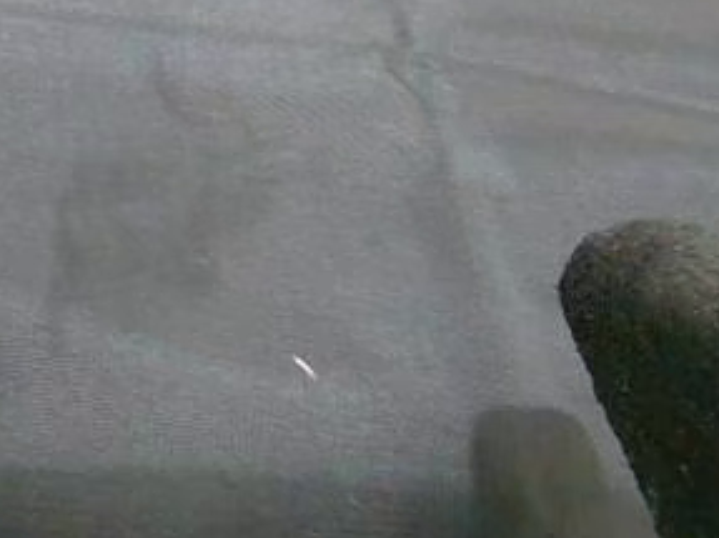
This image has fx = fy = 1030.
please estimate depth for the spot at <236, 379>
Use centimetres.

12.3 cm.

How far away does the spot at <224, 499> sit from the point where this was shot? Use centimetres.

11.5 cm.

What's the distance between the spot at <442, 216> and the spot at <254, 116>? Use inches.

1.3 in.

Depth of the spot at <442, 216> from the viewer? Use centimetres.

15.3 cm.

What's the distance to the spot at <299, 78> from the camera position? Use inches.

6.5 in.

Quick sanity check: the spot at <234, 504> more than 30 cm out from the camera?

Nope.

